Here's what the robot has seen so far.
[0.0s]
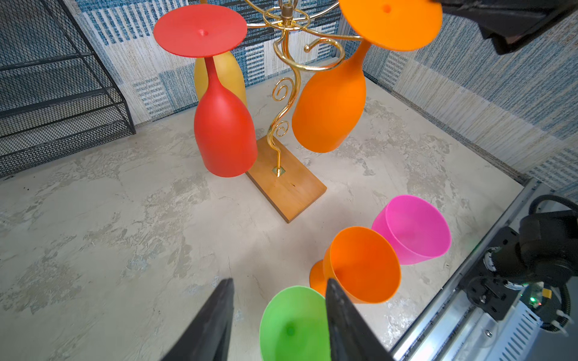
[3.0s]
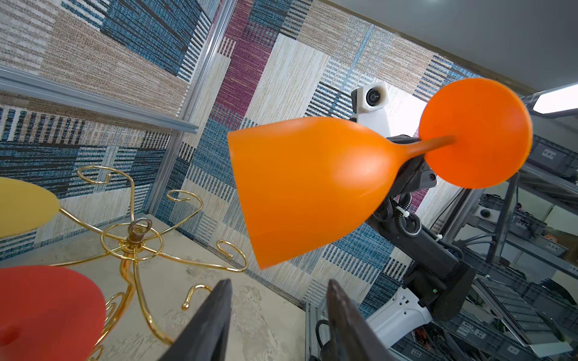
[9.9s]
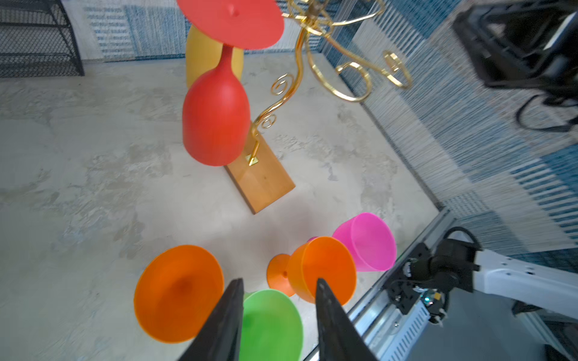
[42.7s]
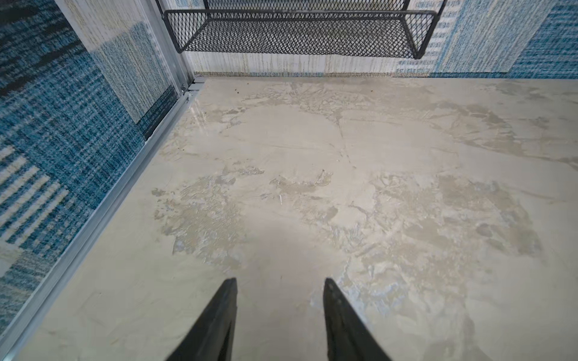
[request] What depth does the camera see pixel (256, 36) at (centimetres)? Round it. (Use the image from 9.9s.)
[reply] 14 cm
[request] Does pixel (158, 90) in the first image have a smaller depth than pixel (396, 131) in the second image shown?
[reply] yes
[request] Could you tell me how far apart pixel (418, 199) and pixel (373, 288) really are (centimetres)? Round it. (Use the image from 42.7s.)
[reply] 11 cm
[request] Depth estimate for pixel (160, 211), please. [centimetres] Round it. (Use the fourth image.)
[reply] 23 cm
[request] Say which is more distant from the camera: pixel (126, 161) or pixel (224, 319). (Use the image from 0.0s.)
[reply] pixel (126, 161)
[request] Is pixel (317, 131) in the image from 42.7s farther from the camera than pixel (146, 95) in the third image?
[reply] no
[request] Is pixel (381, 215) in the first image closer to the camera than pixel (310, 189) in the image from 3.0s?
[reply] no
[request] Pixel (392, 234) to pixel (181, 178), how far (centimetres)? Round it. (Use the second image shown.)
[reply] 77 cm
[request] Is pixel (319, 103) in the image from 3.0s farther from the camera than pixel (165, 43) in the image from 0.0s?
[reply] yes
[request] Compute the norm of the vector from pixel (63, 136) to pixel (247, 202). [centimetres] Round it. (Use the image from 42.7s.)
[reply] 24 cm
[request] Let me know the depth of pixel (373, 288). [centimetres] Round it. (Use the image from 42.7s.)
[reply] 17 cm
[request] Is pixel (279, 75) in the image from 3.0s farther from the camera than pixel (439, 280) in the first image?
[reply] yes
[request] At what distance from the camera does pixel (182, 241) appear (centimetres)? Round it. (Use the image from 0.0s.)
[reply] 41 cm
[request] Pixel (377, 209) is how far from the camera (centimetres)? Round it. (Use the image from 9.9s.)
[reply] 57 cm
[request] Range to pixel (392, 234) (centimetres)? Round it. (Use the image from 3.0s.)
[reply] 34 cm
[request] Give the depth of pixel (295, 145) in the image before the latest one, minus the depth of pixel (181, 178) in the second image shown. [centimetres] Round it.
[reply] -27 cm
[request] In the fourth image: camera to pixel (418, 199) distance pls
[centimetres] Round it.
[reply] 22 cm
